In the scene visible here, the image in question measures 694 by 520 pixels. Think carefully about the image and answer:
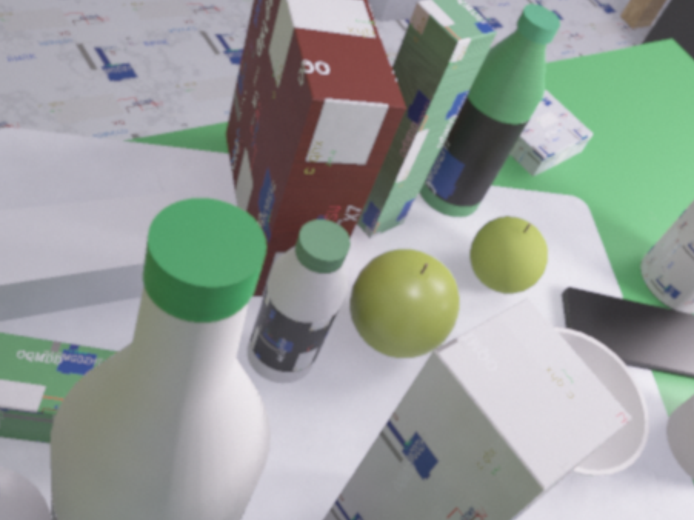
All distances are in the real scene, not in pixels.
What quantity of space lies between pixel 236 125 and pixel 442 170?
170 millimetres

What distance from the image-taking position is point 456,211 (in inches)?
26.50

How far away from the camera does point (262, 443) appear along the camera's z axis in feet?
0.970

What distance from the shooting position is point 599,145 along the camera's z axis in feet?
2.654

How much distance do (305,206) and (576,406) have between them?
23.9 centimetres

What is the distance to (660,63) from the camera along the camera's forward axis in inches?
37.73

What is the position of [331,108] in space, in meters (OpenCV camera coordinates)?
(-0.008, -0.085, 0.437)

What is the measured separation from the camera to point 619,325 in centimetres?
64.1

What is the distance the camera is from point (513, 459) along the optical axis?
304 millimetres

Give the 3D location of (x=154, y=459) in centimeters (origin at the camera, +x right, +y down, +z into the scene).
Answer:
(-6.0, 6.3, 26.0)

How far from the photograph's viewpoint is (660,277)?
2.199 feet

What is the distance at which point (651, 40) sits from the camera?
7.468 feet

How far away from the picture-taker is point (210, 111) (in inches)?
65.84

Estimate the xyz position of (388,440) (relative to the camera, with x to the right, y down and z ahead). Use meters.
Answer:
(0.020, 0.087, 0.376)
